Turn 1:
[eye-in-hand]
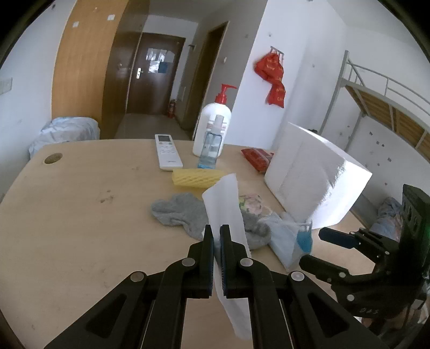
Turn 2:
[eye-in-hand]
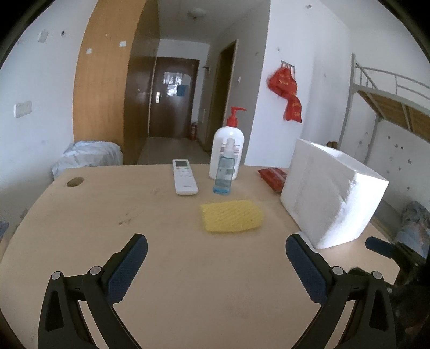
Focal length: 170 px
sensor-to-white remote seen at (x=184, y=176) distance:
39.9 centimetres
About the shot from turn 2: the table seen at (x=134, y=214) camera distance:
27.7 centimetres
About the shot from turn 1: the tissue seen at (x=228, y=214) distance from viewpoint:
14.1 centimetres
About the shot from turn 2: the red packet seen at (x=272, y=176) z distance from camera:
46.0 centimetres
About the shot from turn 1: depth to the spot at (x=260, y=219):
24.4 centimetres
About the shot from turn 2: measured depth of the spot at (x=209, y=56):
284.4 centimetres
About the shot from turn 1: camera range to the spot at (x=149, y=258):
17.3 centimetres
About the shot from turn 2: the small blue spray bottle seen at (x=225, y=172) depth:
36.4 centimetres
